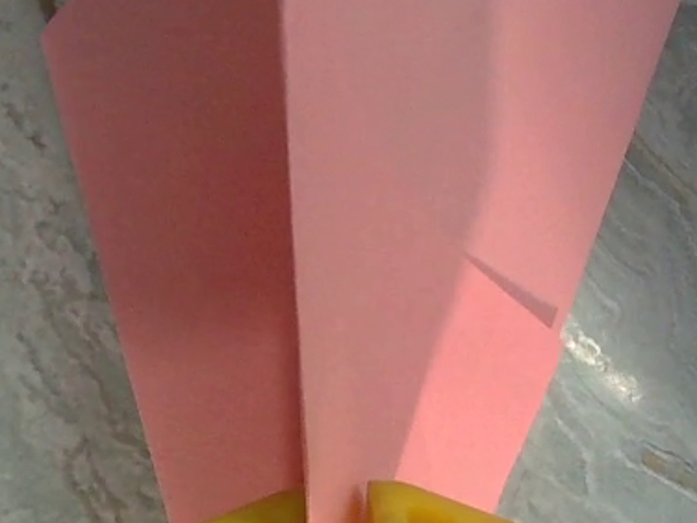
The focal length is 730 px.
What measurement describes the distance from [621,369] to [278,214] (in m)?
0.068

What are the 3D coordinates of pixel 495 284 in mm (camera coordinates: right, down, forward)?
(25, 4, 122)

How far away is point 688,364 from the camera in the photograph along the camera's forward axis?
135 millimetres

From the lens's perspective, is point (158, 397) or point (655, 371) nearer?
point (158, 397)

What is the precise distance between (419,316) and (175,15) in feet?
0.207

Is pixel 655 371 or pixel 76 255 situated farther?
pixel 655 371

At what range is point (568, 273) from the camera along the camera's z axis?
0.430ft

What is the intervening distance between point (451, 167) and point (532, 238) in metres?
0.020

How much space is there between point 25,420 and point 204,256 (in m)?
0.034

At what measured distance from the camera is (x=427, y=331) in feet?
0.376

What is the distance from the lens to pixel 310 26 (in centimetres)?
12.0

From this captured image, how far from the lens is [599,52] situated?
143mm

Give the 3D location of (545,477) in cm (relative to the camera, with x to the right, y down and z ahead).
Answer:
(3.3, 3.6, 12.1)

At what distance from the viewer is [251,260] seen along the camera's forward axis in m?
0.111

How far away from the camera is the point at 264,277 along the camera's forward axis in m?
0.110

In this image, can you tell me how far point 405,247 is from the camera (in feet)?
0.382
